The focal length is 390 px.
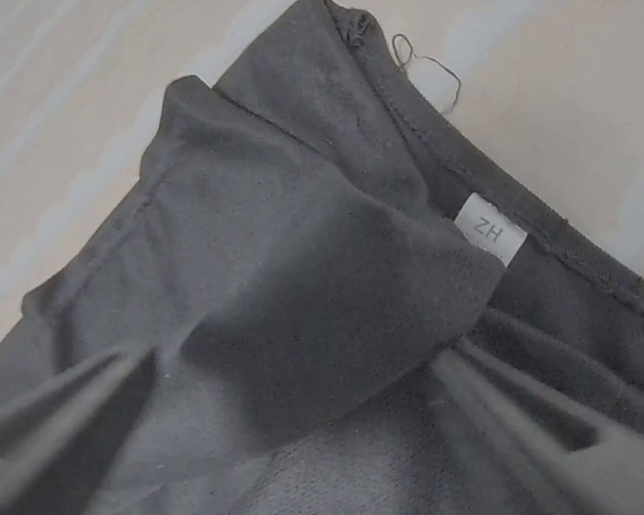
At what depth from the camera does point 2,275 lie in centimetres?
18.0

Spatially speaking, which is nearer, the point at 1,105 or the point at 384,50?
the point at 384,50

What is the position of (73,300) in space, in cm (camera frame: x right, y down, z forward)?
(-10.9, 2.5, 15.8)

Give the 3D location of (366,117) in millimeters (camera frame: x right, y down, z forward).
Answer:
(14, -41, 113)

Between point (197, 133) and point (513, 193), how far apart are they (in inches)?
4.22

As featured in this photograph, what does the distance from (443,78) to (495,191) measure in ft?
0.133

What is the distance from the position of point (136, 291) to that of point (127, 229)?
0.081ft

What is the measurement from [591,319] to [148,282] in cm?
14.3

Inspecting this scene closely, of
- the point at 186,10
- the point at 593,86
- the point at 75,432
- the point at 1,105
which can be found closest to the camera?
the point at 75,432

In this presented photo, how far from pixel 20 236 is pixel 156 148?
10.8cm

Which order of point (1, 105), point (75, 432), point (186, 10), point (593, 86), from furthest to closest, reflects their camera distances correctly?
point (1, 105) → point (186, 10) → point (593, 86) → point (75, 432)

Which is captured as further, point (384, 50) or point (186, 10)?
point (186, 10)

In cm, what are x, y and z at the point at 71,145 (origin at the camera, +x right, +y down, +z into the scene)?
(-12.9, -5.2, 17.0)

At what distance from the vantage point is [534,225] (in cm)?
10.6

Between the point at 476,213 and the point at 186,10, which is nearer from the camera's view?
the point at 476,213

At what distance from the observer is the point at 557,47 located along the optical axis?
0.105m

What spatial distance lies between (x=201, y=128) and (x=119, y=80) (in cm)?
7.8

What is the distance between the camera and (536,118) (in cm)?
10.7

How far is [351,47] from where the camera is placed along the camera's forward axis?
4.60 inches

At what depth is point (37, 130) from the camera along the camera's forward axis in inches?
7.25

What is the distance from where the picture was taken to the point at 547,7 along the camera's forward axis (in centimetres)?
10.6

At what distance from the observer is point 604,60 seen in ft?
0.327

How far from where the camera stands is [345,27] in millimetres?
117
